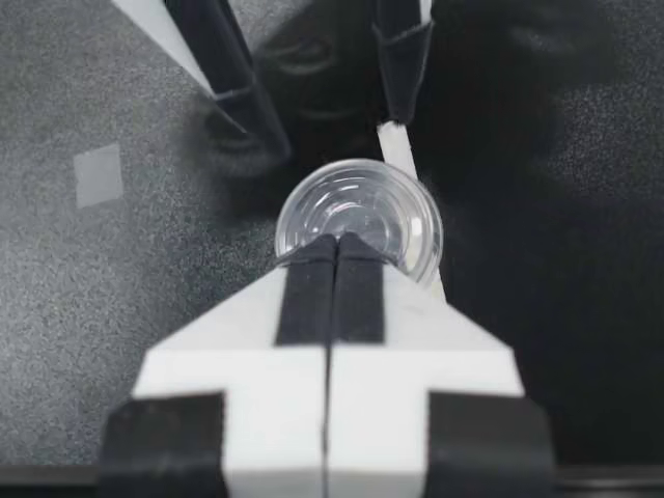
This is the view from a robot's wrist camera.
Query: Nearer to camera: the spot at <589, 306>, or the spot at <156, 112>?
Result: Closer: the spot at <589, 306>
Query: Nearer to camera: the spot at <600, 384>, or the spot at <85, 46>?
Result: Closer: the spot at <600, 384>
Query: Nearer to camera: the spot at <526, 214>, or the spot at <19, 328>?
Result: Closer: the spot at <526, 214>
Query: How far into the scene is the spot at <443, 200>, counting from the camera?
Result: The spot at <443, 200> sits about 20.9 centimetres away.
